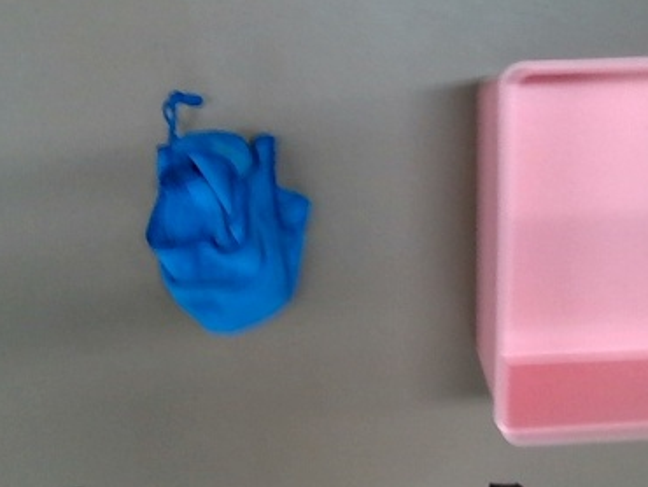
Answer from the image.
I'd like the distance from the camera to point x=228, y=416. 0.549 metres
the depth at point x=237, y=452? 0.557 metres
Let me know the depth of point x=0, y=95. 0.484 metres
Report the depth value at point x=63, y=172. 0.499 metres
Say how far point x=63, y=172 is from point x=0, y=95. 0.068 metres
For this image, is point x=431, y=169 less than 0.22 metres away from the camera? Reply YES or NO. NO
